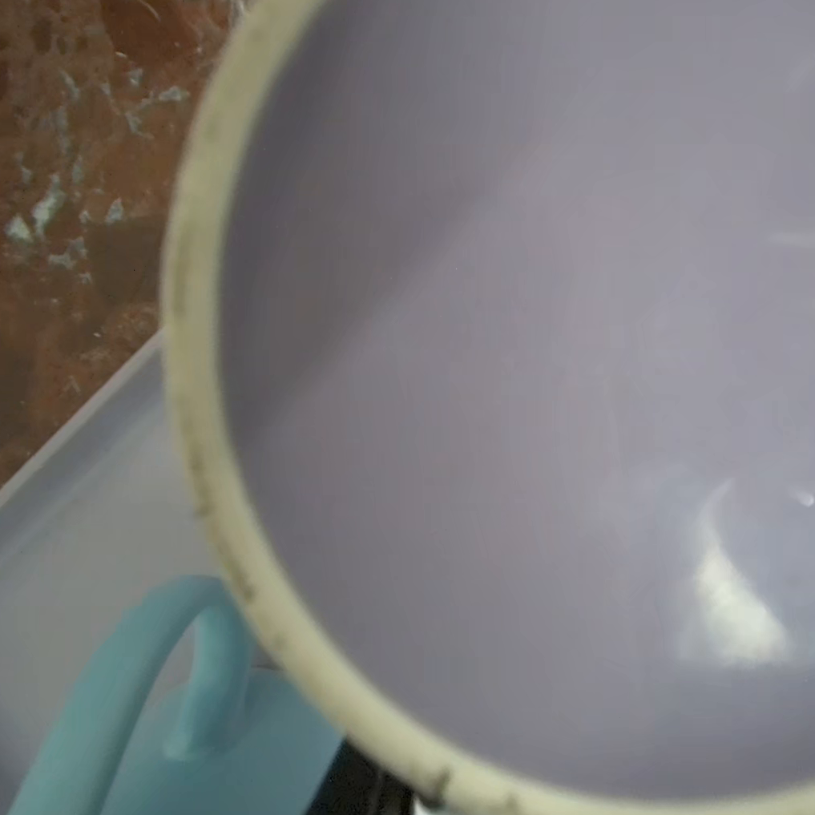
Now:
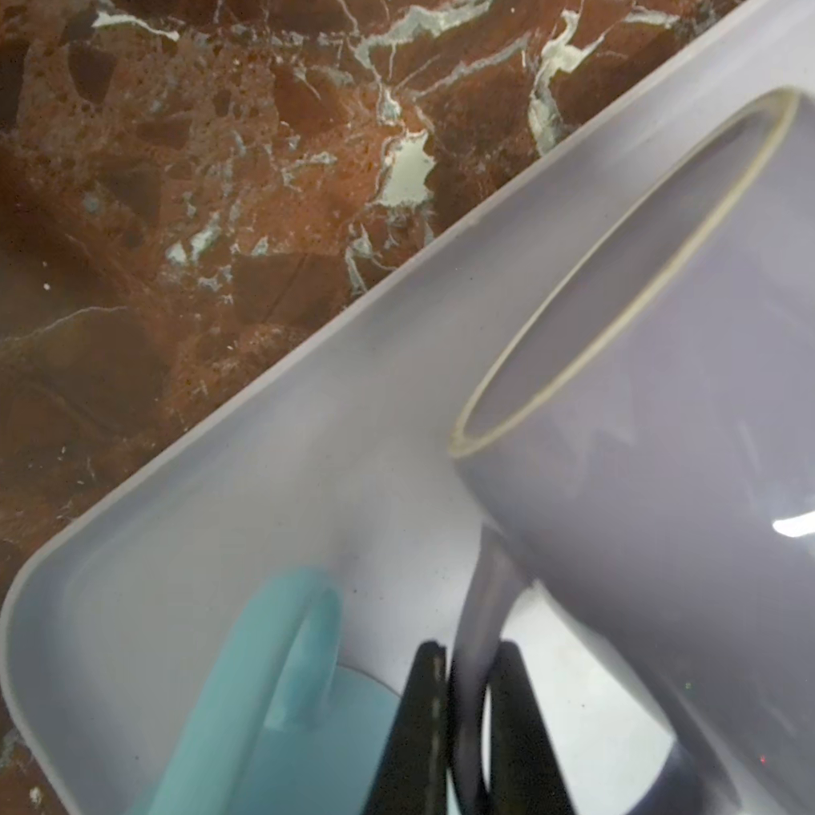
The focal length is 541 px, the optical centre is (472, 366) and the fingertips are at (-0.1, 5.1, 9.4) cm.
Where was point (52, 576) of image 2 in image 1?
out of view
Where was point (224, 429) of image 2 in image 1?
[95, 431]
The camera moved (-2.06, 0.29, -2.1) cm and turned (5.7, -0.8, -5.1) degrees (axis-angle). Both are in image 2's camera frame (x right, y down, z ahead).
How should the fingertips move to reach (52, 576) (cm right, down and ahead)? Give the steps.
Match in image 1: out of view, so can't triangulate
Depth ≈ 15.3 cm
Right of the camera ≈ -11.9 cm
Down from the camera ≈ 5.6 cm
Offset = (right, down, depth) - fingertips = (-11.9, 5.6, 15.3) - (-0.1, 5.1, 9.4) = (-11.8, 0.5, 5.9) cm
Would closing now pinch that exact spot? no
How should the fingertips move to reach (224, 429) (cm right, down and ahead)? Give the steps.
Match in image 1: (95, 431)
Lens distortion: small
Without the rotation = (95, 431) rotated by (-5.7, 0.8, 5.1) degrees = (94, 452)
Shift in x = 94 - 224 = -130 px
Pixels from centre = 94 - 472 = -378 px
Depth = (focal length × move right - pixels from centre × move ahead) / shift = (541 × (-2.06) - (-378) × (-2.1)) / (-130) = (-1114.46 - 793.8) / (-130) = -1908.26 / (-130) = 14.7 cm
Right of the camera = (x - centre x) × depth / focal length = (224 - 472) × 14.7 / 541 = -6.7 cm
Down from the camera = (y - centre y) × depth / focal length = (429 - 366) × 14.7 / 541 = 1.7 cm
Offset = (right, down, depth) - fingertips = (-6.7, 1.7, 14.7) - (-0.1, 5.1, 9.4) = (-6.6, -3.4, 5.3) cm
Would closing now pinch that exact spot? no
